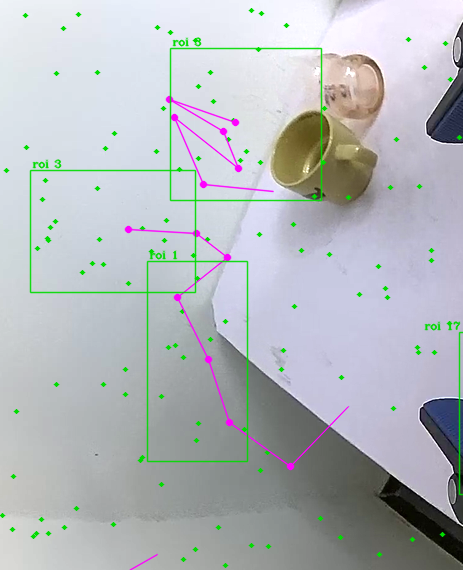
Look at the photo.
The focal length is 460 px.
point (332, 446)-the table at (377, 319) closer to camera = table at (377, 319)
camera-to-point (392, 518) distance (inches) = 37.8
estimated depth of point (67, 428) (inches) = 23.9
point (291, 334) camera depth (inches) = 20.0
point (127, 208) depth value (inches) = 21.9
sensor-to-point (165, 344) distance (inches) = 25.3
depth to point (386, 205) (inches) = 17.2
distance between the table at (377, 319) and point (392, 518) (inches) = 31.3
